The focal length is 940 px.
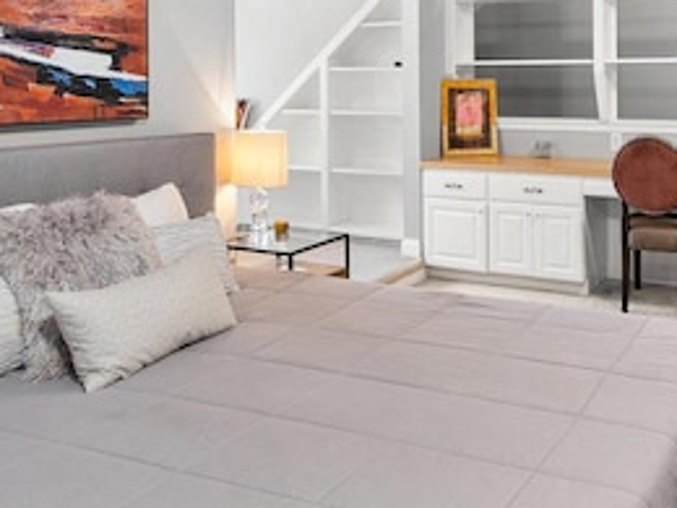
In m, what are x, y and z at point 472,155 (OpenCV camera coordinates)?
(0.86, -0.64, 6.05)

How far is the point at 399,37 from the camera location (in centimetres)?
654

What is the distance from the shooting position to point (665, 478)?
72.0 inches

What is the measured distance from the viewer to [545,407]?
2098 mm

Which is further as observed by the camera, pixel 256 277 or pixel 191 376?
pixel 256 277

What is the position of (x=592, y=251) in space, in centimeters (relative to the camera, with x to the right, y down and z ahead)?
(152, -3, 573)

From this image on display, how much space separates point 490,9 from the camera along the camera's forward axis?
22.5 feet

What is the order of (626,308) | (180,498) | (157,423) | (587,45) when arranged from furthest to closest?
(587,45)
(626,308)
(157,423)
(180,498)

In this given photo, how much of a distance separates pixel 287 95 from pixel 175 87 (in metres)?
3.11

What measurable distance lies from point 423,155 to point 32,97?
328cm

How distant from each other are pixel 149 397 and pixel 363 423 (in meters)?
0.52

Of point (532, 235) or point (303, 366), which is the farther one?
point (532, 235)

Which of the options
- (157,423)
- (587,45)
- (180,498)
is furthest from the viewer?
(587,45)

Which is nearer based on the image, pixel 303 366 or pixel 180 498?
pixel 180 498

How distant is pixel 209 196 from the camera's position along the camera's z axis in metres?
3.91

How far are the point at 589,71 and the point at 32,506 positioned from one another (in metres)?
5.73

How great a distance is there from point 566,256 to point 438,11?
5.92 feet

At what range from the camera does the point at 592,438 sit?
1931 mm

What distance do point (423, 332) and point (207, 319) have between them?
2.00ft

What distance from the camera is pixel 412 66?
5852 millimetres

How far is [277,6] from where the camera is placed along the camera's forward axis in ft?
22.2

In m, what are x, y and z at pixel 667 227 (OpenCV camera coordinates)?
(1.71, -0.15, 4.95)

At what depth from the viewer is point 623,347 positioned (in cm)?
254
